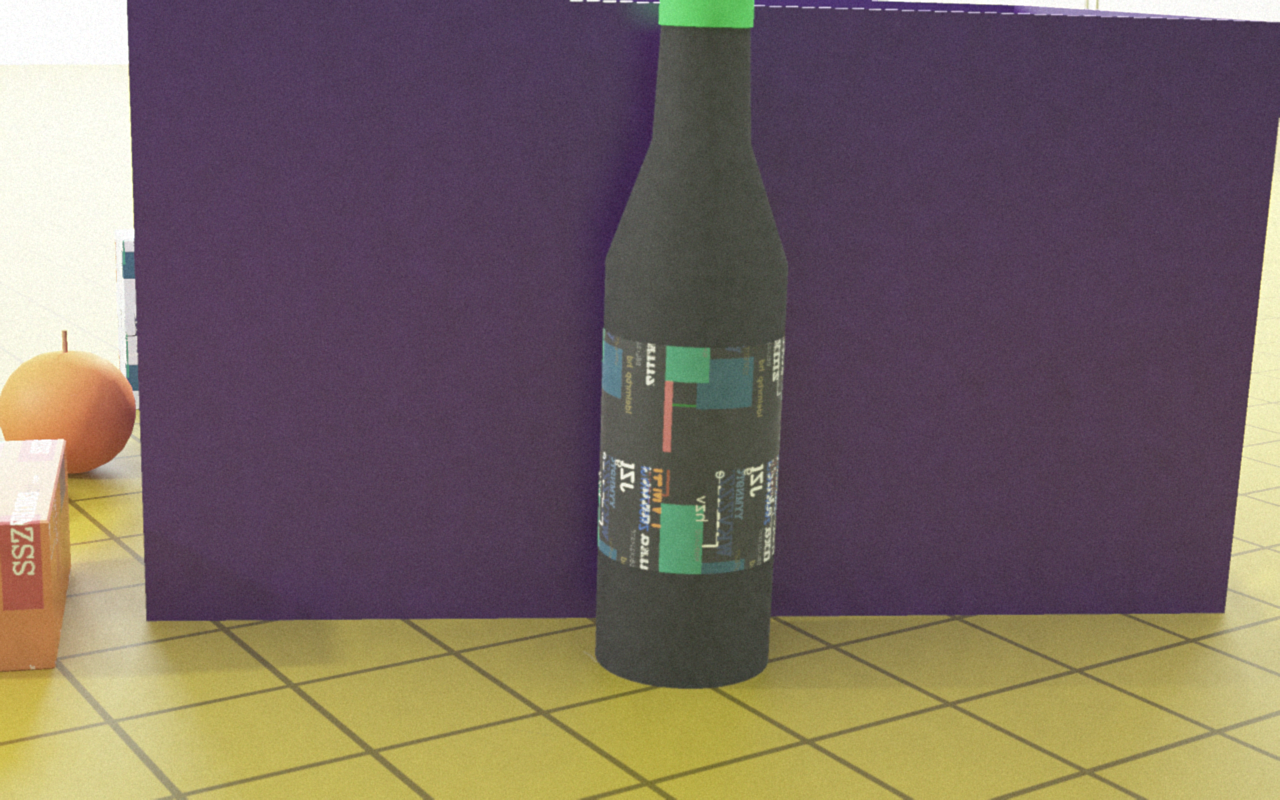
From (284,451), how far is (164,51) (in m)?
0.142

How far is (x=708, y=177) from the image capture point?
0.572 meters

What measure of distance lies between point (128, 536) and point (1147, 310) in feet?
1.345

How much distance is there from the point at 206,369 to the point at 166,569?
7.4 centimetres

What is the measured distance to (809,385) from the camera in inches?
25.65

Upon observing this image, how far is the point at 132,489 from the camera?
805 millimetres

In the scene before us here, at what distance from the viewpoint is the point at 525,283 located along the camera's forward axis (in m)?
0.632

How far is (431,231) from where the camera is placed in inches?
24.58

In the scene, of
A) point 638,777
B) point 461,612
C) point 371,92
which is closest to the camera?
point 638,777

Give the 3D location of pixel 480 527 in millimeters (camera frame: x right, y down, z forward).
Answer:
(-57, 46, 651)

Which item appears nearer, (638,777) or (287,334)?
(638,777)

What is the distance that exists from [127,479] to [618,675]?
31.3 centimetres

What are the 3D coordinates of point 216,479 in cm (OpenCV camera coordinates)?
(-14.8, 2.8, 63.7)

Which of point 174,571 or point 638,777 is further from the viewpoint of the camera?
point 174,571

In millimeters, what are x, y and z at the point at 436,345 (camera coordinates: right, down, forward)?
(-71, -19, 634)

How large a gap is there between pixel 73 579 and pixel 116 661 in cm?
9.0

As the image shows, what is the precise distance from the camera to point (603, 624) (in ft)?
2.011

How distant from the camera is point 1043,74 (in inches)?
24.98

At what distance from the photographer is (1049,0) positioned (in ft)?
15.807

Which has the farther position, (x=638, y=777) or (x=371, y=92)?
(x=371, y=92)

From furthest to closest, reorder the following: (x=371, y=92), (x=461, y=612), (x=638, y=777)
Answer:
(x=461, y=612) > (x=371, y=92) > (x=638, y=777)

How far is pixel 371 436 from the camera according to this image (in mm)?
639

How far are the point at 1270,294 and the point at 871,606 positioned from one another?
868 millimetres
